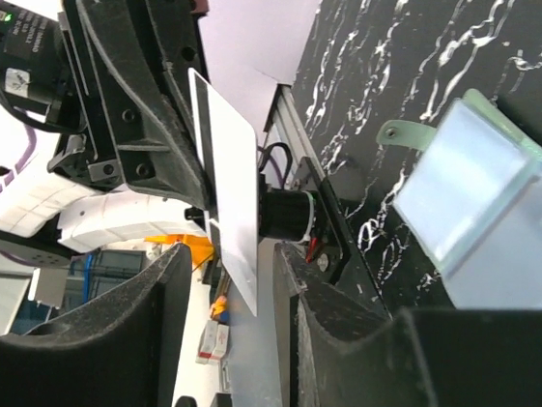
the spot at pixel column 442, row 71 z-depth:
32.9cm.
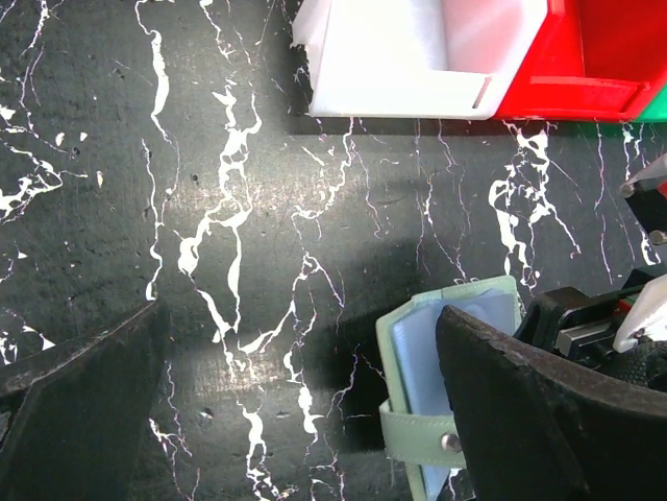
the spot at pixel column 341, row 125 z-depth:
28.8cm.
